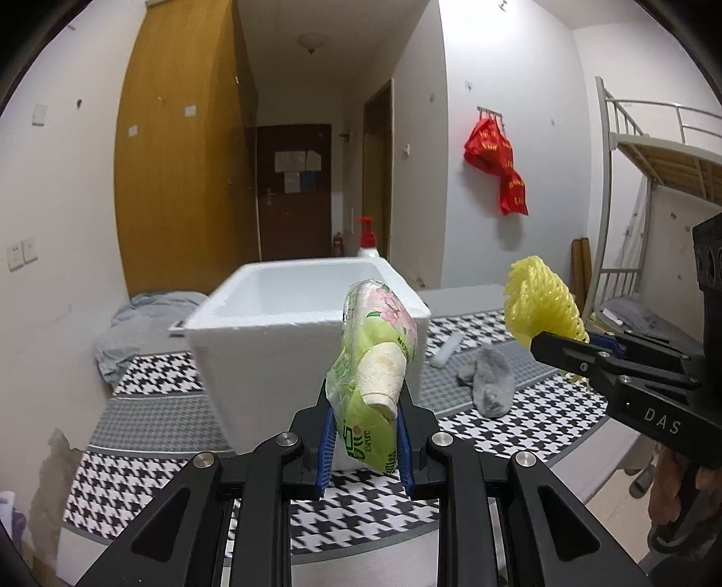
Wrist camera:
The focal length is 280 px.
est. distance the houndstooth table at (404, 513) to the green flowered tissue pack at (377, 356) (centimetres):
18.5
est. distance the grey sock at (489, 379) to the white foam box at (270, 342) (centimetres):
30.2
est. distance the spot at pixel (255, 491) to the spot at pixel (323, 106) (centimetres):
430.6
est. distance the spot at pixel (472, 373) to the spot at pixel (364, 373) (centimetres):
31.4
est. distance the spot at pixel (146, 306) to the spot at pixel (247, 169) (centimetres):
206.2
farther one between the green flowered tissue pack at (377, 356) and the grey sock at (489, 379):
grey sock
